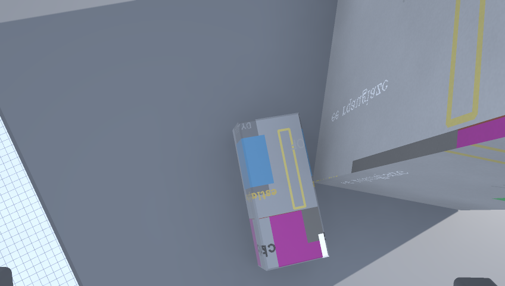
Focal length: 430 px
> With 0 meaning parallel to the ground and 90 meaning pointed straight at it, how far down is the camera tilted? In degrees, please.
76
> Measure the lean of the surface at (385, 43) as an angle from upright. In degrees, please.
0
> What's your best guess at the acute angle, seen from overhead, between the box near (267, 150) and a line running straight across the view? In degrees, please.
79
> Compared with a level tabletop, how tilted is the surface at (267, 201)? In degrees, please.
0
